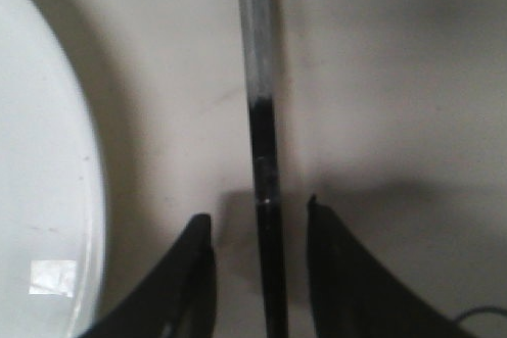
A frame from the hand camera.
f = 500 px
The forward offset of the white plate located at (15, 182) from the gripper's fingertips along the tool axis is 2.7 centimetres.
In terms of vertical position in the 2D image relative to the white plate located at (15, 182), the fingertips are further down.
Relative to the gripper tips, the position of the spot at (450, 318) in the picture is lower.
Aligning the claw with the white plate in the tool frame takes 6.9 centimetres to the left and 0.2 centimetres up.
